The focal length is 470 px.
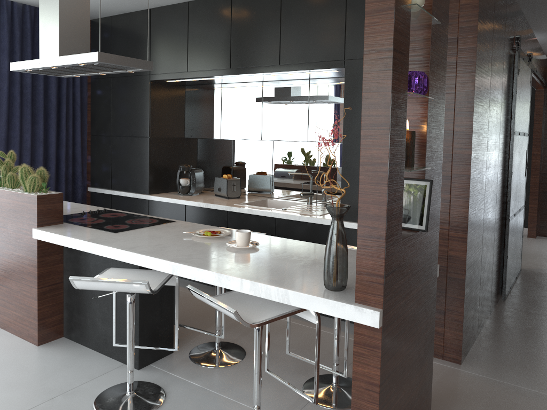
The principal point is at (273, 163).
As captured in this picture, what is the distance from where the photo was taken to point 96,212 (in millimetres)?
3512

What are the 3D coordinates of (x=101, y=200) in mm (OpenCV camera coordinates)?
(-1825, 399, 5015)

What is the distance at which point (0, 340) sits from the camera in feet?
10.0

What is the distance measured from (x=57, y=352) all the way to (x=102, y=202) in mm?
2277

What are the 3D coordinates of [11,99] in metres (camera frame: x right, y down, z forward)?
(-2.48, -0.60, 4.46)

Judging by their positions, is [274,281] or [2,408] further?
[2,408]

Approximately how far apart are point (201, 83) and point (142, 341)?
2.65 m

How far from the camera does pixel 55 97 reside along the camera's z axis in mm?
4750

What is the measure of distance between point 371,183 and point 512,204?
300cm

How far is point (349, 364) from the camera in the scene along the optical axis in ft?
9.34

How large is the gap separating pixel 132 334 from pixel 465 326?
198 cm

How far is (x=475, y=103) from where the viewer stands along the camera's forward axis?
9.21 ft

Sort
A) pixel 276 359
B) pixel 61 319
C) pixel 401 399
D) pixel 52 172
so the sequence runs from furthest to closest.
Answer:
pixel 52 172, pixel 61 319, pixel 276 359, pixel 401 399

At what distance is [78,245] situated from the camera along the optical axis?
2.66 metres

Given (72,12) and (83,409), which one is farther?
(72,12)

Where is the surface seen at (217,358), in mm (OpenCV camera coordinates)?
(-340, 1182, 2850)

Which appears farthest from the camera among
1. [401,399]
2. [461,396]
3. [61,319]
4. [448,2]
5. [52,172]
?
[52,172]

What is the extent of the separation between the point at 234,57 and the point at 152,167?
4.70 feet

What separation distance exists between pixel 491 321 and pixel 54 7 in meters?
3.95

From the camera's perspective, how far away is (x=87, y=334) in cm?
298

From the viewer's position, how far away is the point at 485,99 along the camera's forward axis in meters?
3.06

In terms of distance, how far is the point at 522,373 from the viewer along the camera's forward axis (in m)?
2.79

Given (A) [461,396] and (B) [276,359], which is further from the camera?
(B) [276,359]
